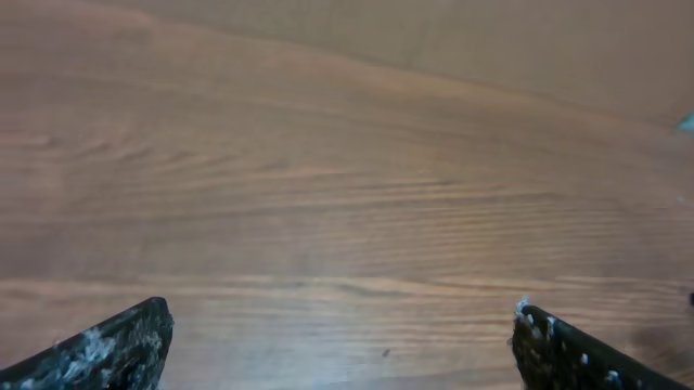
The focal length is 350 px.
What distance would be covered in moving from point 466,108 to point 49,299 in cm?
51.1

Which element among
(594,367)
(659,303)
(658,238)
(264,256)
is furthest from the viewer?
(658,238)

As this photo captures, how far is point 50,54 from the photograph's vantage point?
1.104ft

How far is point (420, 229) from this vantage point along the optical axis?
12.73 inches

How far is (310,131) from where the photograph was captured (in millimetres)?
374

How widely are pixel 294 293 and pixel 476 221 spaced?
0.20 metres

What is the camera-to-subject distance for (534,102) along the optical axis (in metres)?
0.63

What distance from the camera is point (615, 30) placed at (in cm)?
57.7

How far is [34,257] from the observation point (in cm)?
21.0

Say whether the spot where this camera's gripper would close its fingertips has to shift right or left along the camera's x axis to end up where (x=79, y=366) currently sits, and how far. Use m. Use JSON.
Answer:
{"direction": "left", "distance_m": 0.048}

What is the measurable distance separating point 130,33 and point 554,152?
578 mm

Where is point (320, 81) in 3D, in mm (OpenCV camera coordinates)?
(-36, -147, 451)

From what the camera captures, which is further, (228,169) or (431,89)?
(431,89)

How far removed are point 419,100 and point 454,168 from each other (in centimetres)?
13.9

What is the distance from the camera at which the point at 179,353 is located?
0.649ft

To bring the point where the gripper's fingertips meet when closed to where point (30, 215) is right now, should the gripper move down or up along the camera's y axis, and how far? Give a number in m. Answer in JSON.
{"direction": "up", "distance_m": 0.022}

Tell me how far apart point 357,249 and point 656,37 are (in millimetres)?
691

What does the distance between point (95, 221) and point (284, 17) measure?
35.9cm

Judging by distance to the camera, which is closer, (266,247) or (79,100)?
(266,247)

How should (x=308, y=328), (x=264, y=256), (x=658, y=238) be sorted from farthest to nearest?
(x=658, y=238), (x=264, y=256), (x=308, y=328)

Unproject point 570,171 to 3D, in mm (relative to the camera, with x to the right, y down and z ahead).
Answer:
(309, -35, 486)

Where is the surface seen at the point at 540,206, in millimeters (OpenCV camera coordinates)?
(223, 11, 407)

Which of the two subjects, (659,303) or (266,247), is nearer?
(266,247)

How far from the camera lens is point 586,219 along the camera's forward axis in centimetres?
41.5

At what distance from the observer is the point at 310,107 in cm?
40.4

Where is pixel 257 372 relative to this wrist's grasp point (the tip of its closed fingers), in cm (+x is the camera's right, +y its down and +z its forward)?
(-5.2, 6.8, 10.8)

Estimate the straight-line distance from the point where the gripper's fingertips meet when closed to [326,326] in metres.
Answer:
0.15
